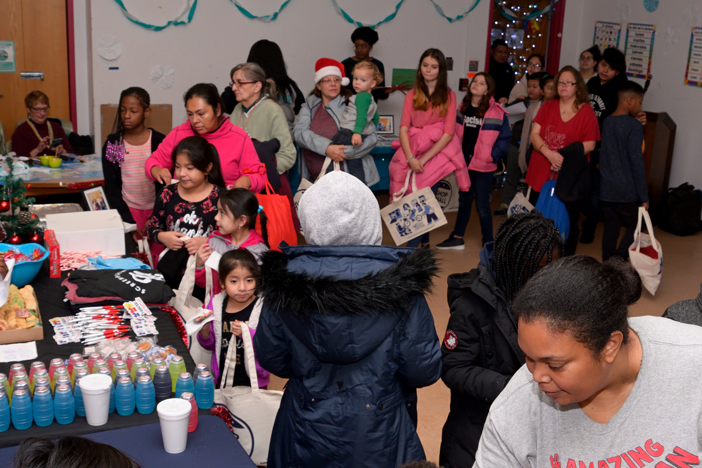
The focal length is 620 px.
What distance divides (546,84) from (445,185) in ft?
4.80

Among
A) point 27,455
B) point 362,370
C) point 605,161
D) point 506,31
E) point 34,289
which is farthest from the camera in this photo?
point 506,31

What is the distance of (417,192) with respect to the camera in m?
4.98

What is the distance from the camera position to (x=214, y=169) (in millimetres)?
3344

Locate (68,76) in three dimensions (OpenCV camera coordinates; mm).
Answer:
(-2771, -1544, 6078)

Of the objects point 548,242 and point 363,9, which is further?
point 363,9

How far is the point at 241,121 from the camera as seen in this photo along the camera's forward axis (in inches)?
167

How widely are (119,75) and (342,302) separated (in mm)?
5203

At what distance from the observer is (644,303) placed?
451cm

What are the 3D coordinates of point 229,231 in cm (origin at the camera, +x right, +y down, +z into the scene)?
(-59, -1, 300)

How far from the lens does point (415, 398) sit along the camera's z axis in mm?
1996

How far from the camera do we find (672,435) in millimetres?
1146

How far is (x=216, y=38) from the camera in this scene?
6.41 metres

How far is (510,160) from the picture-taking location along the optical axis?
6.69 metres

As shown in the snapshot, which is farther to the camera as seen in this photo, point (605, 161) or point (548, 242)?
point (605, 161)

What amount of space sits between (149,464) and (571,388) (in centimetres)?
112

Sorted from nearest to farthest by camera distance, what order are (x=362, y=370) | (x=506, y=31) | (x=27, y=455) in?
(x=27, y=455) → (x=362, y=370) → (x=506, y=31)

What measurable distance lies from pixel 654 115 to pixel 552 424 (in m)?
6.25

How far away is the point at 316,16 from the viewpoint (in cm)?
687

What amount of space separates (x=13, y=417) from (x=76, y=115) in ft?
16.4

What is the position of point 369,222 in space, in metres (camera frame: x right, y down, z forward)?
(0.06, -0.03, 1.84)

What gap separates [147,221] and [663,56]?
18.8 ft

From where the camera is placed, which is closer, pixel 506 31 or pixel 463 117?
pixel 463 117
